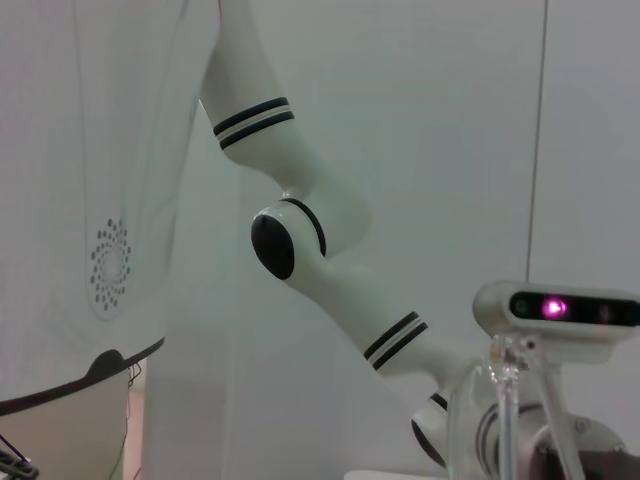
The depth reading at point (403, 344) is 43 centimeters.
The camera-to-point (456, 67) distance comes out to 78 centimeters.
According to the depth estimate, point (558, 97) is 76 centimeters from the camera.
